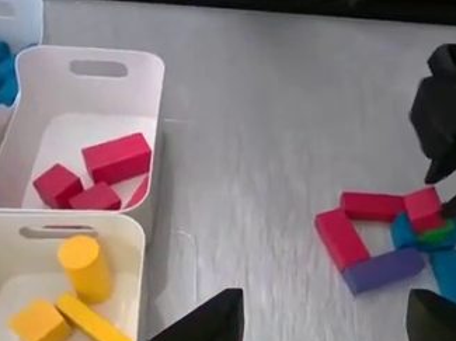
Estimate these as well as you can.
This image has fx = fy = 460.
Seen from the camera, the blue block @ (455, 268) lies at a depth of 16.9 in.
From the image, the width of the red block @ (118, 159) is estimated at 1.5 in.
The estimate for the length of the red block @ (118, 159) is 2.5 in.
